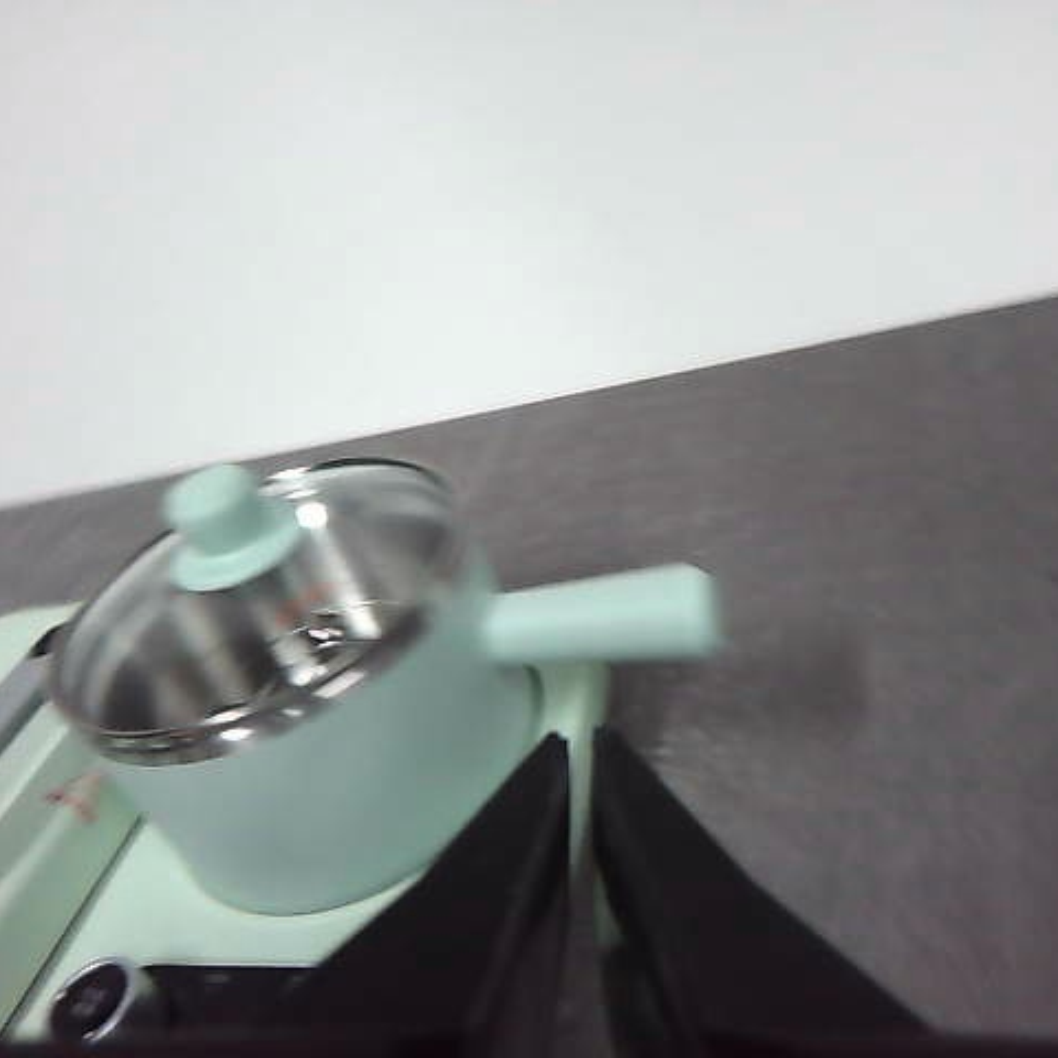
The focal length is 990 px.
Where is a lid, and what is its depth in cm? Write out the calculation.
Position in the image: (289, 585)
Endpoints: (103, 753), (393, 463)
Size in the image = √((393 − 103)² + (753 − 463)²) = 410 px
Physical size ≈ 15.1 cm
Distance from the camera = focal length × physical size / size in the image = 990 × 15.1 / 410 = 36.5 cm
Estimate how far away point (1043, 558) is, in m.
0.461
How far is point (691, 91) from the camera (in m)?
0.634
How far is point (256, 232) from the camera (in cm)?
74.8
